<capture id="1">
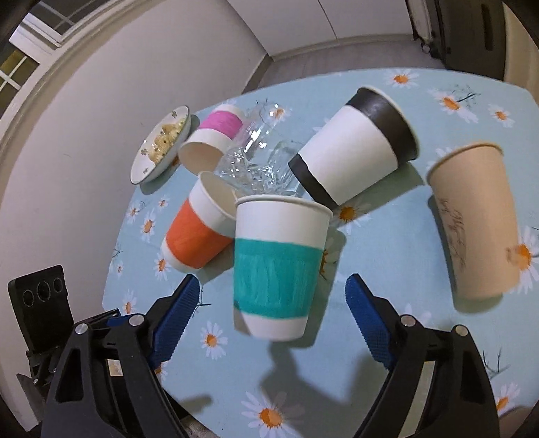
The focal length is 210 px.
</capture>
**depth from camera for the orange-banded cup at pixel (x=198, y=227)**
About 17.6 centimeters from the camera.

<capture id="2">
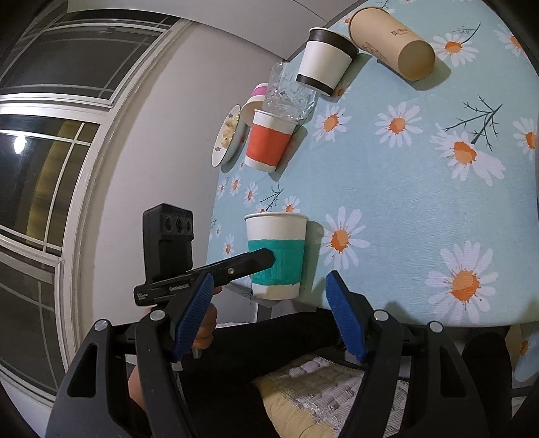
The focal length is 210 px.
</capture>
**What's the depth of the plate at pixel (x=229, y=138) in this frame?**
Roughly 53.2 centimeters.

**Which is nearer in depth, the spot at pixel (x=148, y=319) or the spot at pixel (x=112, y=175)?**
Pretty sure it's the spot at pixel (x=148, y=319).

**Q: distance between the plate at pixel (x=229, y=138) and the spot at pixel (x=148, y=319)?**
Around 54.3 centimeters.

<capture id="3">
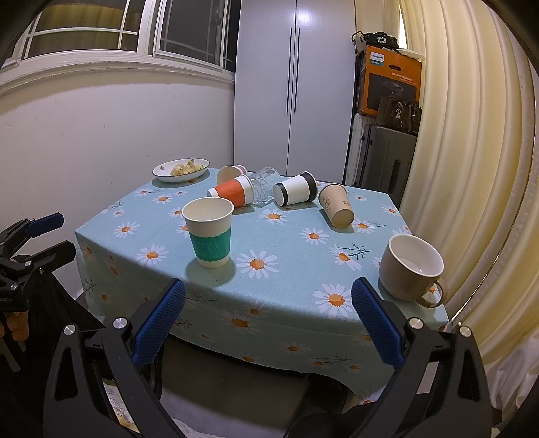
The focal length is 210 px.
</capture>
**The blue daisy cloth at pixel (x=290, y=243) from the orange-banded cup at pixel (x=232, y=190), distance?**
Somewhere around 16.7 centimeters.

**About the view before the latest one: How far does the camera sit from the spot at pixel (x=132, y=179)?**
70.7 centimeters, roughly.

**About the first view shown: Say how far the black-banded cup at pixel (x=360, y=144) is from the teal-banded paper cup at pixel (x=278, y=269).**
Around 9.7 centimeters, point to point.

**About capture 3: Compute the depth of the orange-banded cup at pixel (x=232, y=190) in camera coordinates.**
43.2 centimeters or so.

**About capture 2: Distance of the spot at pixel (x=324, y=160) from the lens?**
24.2 centimeters from the camera.

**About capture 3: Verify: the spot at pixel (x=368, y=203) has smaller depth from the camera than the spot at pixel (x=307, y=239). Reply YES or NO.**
NO

